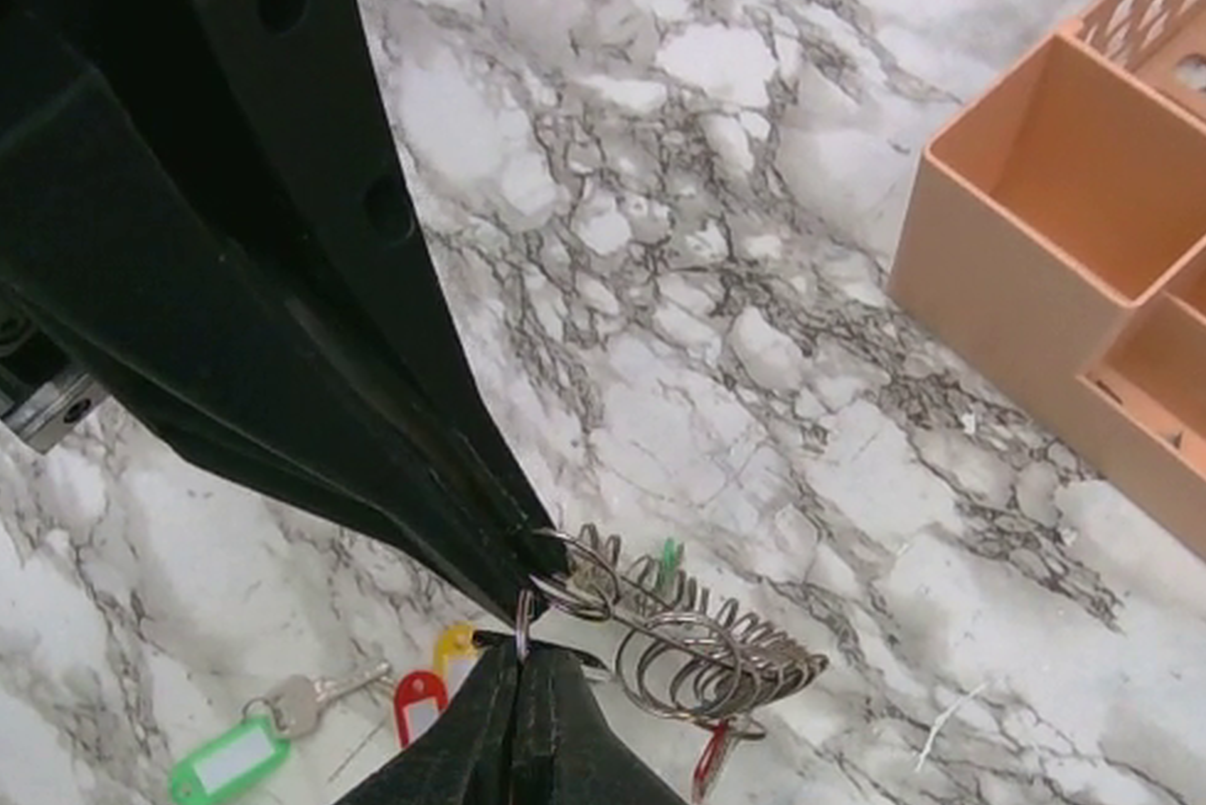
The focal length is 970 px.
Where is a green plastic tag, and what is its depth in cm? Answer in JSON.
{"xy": [239, 756], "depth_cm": 37.6}
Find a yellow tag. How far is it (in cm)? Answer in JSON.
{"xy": [454, 651], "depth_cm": 37.5}
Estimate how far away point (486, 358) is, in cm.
41.4
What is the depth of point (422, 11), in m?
0.47
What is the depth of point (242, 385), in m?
0.13
